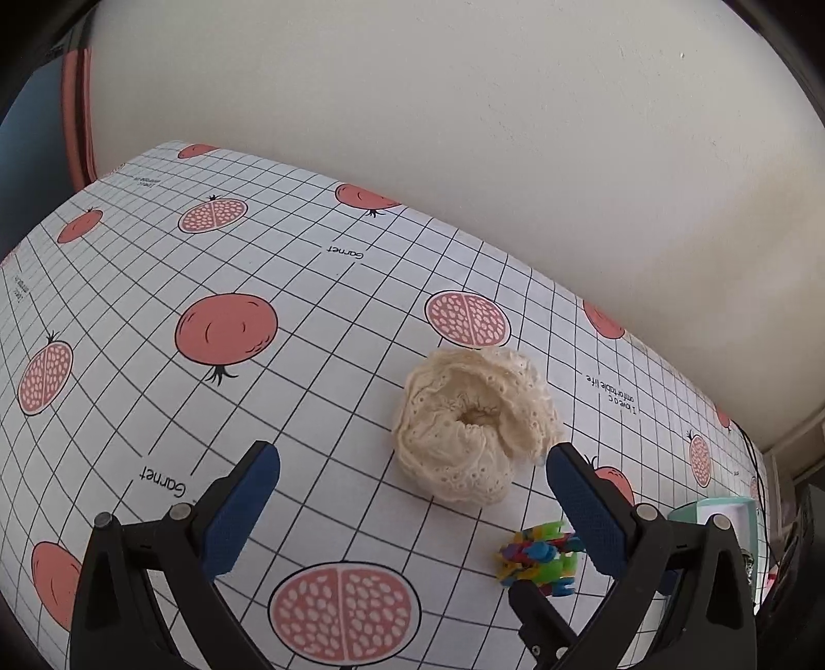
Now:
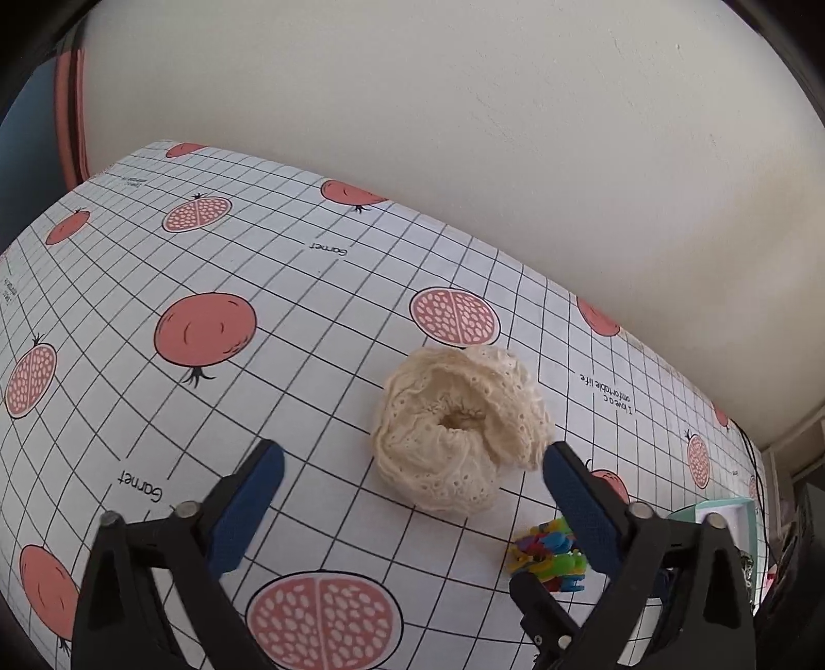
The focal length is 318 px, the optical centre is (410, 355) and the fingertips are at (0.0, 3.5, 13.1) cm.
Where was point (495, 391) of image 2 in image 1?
[509, 390]
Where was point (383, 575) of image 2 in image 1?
[403, 565]
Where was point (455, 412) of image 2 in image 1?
[471, 410]
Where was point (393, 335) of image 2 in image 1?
[409, 336]
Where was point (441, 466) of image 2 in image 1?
[460, 460]
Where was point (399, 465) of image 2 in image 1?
[420, 459]
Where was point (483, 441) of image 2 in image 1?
[498, 437]
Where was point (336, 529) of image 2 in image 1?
[358, 521]
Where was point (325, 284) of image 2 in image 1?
[343, 287]
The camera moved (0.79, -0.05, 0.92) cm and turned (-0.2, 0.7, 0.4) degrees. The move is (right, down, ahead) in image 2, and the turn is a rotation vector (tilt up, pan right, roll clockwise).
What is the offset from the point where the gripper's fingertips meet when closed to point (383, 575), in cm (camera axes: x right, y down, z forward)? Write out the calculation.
In image 1: (403, 565)
Lens distortion: too large to triangulate
Estimated depth ≈ 12.2 cm
Right of the camera ≈ -1.2 cm
Down from the camera ≈ 10.3 cm
From the fingertips = (right, down, depth) - fingertips = (-1.2, 10.3, 12.2) - (0.0, 3.5, 13.1) = (-1.2, 6.8, -0.9) cm
Would closing now pinch that exact spot? no
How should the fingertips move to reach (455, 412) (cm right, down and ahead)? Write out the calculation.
In image 1: (471, 410)
Lens distortion: too large to triangulate
Estimated depth ≈ 15.2 cm
Right of the camera = (x - centre x) · depth / focal length = (455 - 410) · 15.2 / 318 = 2.2 cm
Down from the camera = (y - centre y) · depth / focal length = (412 - 355) · 15.2 / 318 = 2.7 cm
From the fingertips = (right, down, depth) - fingertips = (2.2, 2.7, 15.2) - (0.0, 3.5, 13.1) = (2.2, -0.8, 2.1) cm
Would closing now pinch that exact spot? no
